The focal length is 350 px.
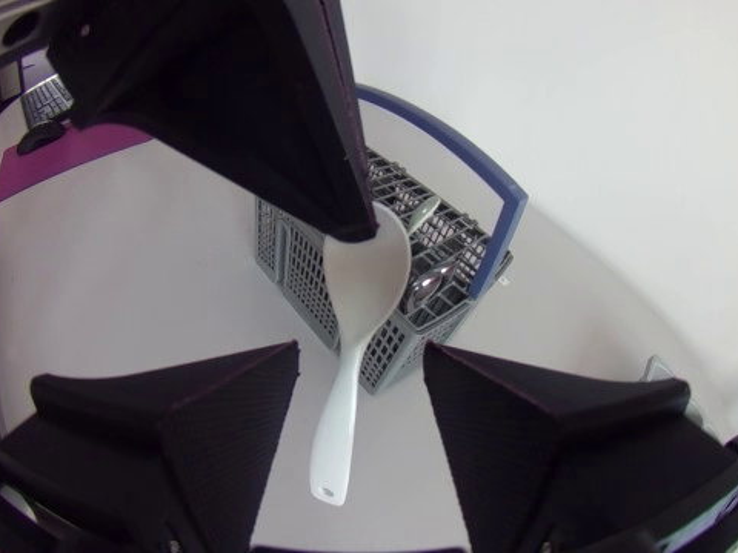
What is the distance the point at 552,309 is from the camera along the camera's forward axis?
45.5cm

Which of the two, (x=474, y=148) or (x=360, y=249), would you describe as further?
(x=474, y=148)

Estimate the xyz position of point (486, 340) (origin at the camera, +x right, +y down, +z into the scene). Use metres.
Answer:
(0.138, 0.076, 0.391)

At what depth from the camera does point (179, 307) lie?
32.5 cm

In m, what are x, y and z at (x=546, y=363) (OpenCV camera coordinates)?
(0.219, 0.110, 0.385)

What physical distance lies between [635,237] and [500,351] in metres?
0.41

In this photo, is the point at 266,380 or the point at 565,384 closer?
the point at 565,384

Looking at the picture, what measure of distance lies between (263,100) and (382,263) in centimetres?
5.8

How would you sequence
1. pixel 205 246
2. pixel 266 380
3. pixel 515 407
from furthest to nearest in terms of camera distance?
pixel 205 246, pixel 266 380, pixel 515 407

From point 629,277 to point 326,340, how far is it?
61.0cm

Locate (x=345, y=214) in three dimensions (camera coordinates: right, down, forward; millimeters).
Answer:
(-6, -17, 92)

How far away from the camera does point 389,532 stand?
23.0cm

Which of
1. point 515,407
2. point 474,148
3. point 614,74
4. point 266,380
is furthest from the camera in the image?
point 614,74

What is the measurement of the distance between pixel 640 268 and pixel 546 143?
1.024ft

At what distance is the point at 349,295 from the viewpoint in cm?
10.8

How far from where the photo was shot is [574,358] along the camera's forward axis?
40.0 cm

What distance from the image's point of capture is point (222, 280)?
0.36 metres

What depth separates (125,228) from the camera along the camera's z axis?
1.223 feet

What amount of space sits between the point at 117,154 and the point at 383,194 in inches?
19.55

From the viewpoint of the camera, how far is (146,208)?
40.5 cm

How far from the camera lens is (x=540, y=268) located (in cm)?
51.6

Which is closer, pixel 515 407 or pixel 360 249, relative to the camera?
pixel 515 407

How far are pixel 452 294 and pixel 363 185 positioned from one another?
0.613 ft
